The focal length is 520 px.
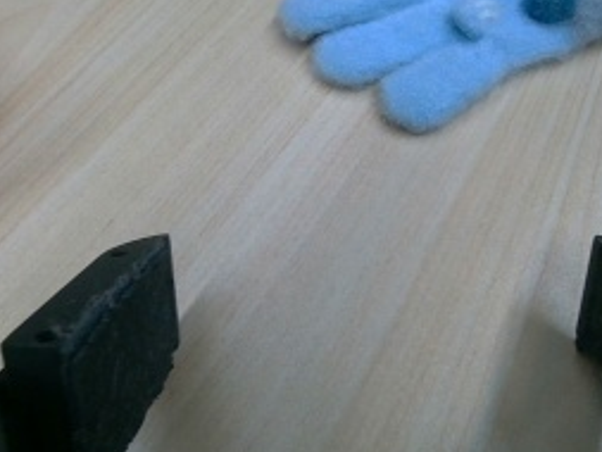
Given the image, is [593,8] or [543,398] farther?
[593,8]

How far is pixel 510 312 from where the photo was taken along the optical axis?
10.5cm

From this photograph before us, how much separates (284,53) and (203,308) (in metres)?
0.07

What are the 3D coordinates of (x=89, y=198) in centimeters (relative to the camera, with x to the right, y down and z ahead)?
(-4.9, -0.6, 12.3)

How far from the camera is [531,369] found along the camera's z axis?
3.89 inches

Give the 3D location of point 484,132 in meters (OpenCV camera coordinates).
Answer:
(0.046, -0.024, 0.127)

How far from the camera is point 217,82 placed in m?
0.14

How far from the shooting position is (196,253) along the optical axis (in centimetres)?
11.5

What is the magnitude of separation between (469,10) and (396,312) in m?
0.08

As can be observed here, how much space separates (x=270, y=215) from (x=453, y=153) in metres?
0.05

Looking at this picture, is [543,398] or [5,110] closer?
[543,398]

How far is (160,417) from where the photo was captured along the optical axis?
9.9 centimetres

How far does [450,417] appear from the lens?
9.6 centimetres

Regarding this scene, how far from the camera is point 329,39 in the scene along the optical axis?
0.447 feet

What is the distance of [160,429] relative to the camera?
9.8cm

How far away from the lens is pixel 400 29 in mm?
135

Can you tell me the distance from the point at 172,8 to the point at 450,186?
0.10 metres

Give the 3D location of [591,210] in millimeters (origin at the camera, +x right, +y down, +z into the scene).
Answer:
(67, -4, 115)

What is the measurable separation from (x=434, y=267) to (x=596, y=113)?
63mm

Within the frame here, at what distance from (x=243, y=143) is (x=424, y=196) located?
1.80 inches

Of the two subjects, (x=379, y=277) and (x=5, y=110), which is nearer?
(x=379, y=277)
